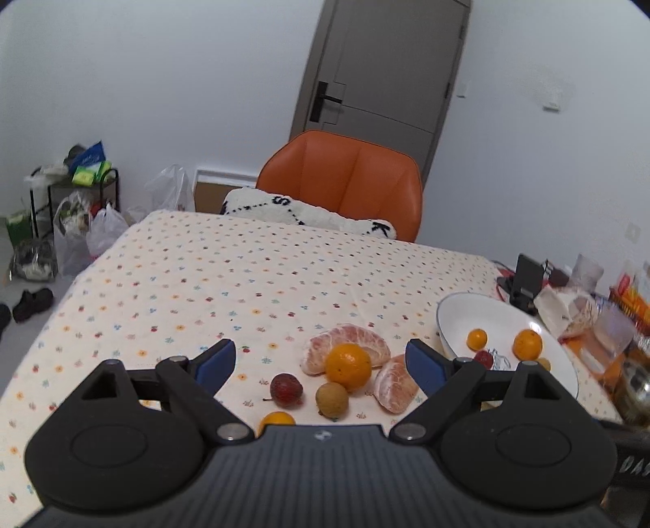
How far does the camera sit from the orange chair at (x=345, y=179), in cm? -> Depth: 85 cm.
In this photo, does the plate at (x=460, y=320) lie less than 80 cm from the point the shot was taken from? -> yes
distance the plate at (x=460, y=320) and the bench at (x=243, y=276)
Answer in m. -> Roughly 0.27 m.
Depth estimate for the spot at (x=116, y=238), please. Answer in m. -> Roughly 1.17 m.
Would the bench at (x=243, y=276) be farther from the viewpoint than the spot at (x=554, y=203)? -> no
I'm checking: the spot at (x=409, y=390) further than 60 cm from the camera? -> no
